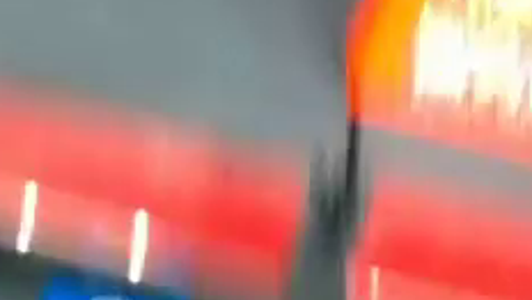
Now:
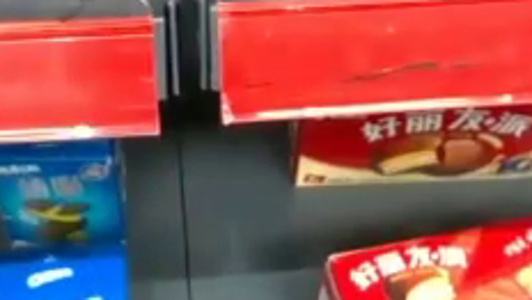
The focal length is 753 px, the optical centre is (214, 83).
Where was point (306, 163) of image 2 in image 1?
hidden
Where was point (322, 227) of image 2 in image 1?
out of view
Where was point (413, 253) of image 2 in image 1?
out of view
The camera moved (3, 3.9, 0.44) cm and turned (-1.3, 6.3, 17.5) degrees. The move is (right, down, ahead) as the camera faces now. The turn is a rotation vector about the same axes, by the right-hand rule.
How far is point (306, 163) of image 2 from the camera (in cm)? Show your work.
Match in image 1: hidden, so can't triangulate
Depth by eye: about 56.4 cm
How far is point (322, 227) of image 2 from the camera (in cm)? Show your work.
Match in image 1: out of view, so can't triangulate
Depth by eye: about 56.2 cm
